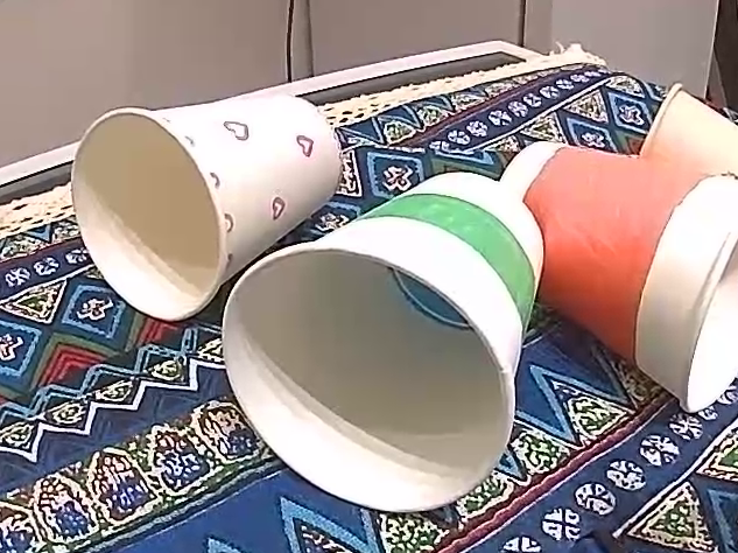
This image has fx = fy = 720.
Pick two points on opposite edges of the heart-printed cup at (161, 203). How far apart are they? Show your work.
Real span ≈ 10.0 cm
Opposite edges: (94, 262), (288, 94)
Span in pixels = sqrt((288 - 94)^2 + (262 - 94)^2) = 257 px
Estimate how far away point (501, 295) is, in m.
0.165
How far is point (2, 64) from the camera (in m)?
0.916
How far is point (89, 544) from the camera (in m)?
0.183
